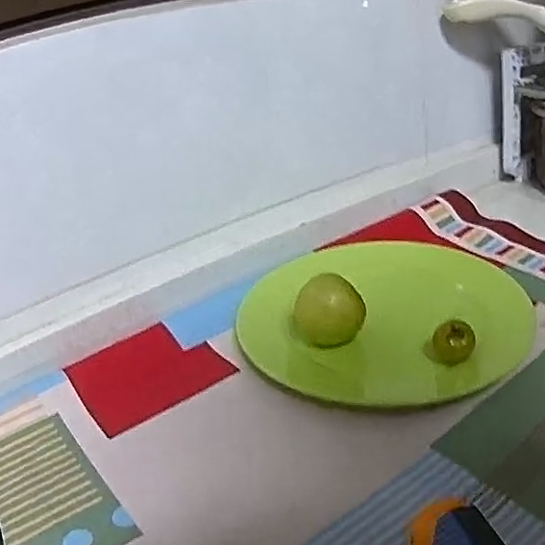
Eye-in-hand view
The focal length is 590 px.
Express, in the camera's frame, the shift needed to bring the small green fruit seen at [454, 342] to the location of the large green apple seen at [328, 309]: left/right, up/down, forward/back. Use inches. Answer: left 3.1 inches, up 0.9 inches, forward 1.3 inches
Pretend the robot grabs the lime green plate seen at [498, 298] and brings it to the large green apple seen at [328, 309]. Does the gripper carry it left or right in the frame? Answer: left
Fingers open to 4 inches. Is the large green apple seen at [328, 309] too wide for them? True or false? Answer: false
